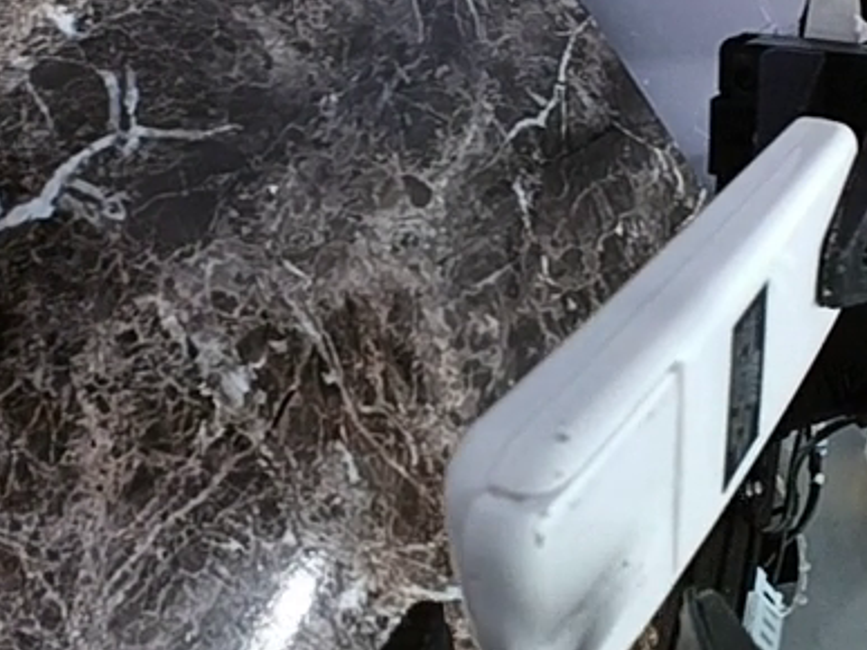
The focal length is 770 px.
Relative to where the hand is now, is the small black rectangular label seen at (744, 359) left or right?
right
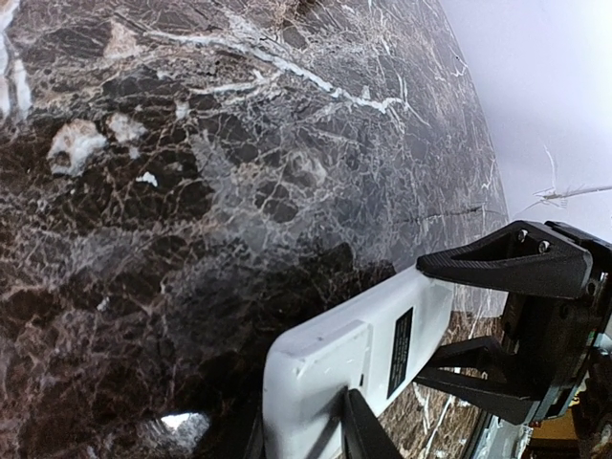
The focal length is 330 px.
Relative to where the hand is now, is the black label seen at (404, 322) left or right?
right
